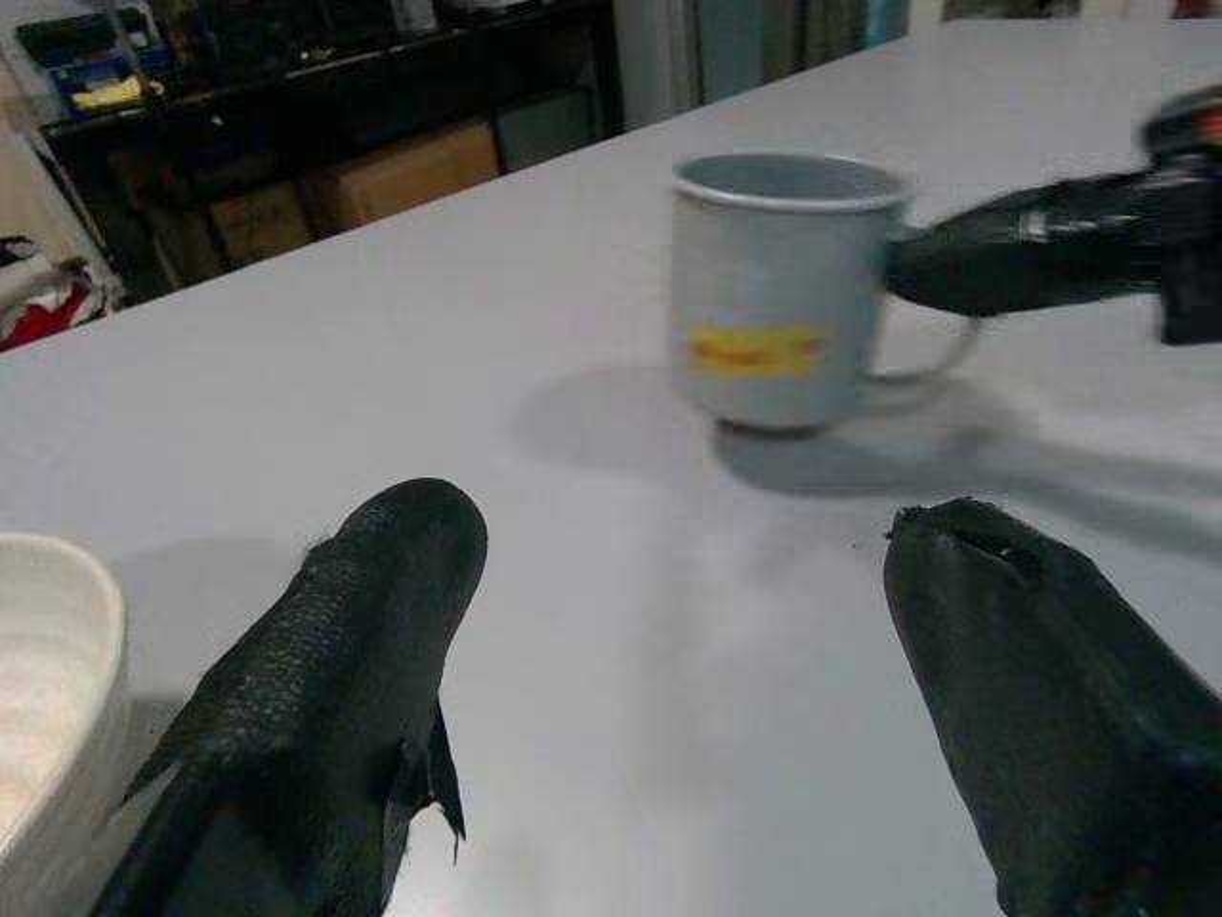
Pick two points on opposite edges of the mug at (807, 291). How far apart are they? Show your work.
Actual size ≈ 7.1 cm
Edge pixels: (673, 291), (883, 291)
Apparent size = 883 − 673 = 210 px
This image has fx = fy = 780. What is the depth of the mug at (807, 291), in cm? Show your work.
Distance = focal length × actual size ÷ apparent size = 780 × 7.1 ÷ 210 = 26.4 cm
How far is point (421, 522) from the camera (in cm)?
8.7
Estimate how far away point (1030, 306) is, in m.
0.240
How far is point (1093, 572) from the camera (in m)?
0.074
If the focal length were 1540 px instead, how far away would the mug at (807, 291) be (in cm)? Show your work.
Distance = focal length × actual size ÷ apparent size = 1540 × 7.1 ÷ 210 = 52.1 cm
